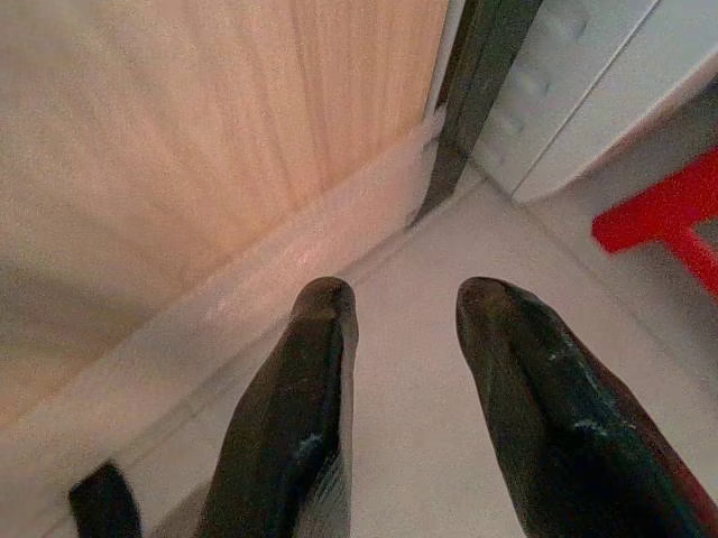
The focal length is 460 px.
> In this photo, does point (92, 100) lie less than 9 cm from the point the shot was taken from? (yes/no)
No
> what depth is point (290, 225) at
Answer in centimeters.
39.2 cm
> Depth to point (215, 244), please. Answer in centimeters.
34.4 cm
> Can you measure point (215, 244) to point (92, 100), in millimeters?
168 mm
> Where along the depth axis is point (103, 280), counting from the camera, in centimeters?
29.0 cm
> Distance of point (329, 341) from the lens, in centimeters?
7.1 cm
